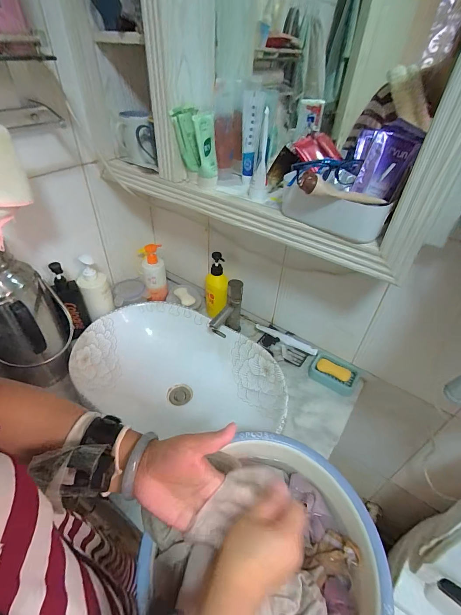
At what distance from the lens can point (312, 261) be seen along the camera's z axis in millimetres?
723

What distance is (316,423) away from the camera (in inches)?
28.82

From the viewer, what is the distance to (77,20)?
0.602 meters

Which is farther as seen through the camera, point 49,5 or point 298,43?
point 298,43

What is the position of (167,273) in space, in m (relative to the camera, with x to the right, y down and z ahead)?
(-0.212, -0.116, 1.021)

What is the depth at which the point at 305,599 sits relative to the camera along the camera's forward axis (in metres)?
0.421

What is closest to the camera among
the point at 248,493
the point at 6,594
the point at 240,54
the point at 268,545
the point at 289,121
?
the point at 6,594

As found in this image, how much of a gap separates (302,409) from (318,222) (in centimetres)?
47.5

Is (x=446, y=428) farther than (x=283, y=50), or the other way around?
(x=283, y=50)

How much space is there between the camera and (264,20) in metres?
0.929

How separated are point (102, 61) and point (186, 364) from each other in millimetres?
754

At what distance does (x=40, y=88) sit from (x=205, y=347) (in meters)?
0.709

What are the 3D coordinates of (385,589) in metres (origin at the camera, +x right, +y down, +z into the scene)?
(0.213, 0.387, 0.414)

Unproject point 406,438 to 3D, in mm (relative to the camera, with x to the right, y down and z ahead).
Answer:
(492, 366, 842)

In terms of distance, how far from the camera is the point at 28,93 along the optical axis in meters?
0.611

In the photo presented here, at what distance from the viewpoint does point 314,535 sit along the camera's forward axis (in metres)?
0.497

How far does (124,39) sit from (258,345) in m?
0.729

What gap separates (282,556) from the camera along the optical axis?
31.6cm

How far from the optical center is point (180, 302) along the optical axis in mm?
1005

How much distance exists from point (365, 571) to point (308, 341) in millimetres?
520

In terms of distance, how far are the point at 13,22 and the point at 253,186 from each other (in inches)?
18.02

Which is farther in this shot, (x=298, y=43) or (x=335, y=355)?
(x=298, y=43)

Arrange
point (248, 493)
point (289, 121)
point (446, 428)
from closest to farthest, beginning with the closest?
point (248, 493) → point (446, 428) → point (289, 121)
